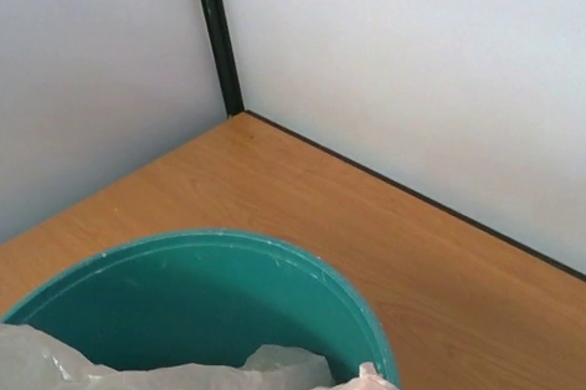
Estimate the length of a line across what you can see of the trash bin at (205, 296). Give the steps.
True size ≈ 21.0 cm
Edges: (33, 292), (370, 310)
Size in pixels = √((370 - 33)² + (310 - 292)²) = 337 px
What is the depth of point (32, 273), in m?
0.703
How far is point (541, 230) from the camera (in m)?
0.650
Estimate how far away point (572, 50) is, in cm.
49.0
